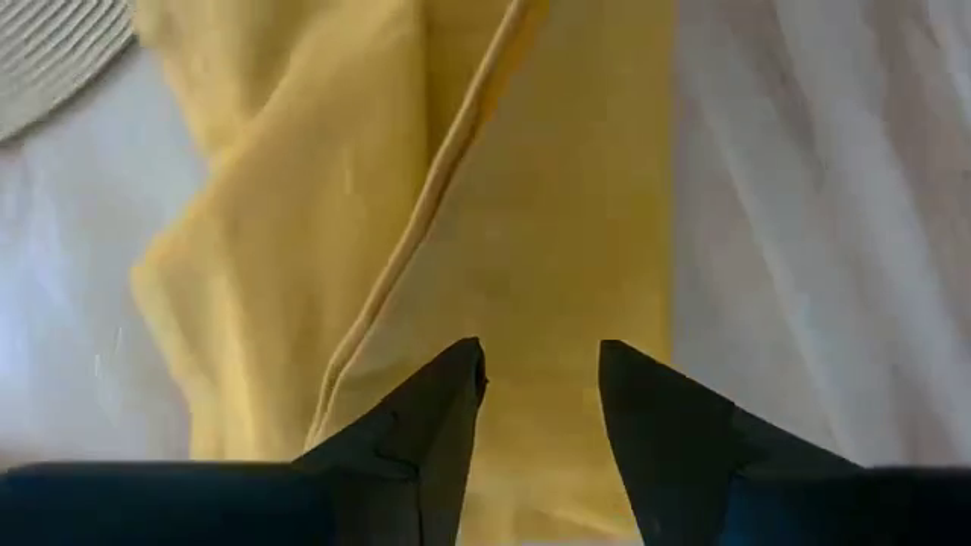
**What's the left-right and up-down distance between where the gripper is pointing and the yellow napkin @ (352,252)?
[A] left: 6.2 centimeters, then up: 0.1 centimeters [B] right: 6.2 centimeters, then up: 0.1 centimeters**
A

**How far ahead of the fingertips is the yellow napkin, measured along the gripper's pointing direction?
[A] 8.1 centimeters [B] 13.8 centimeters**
A

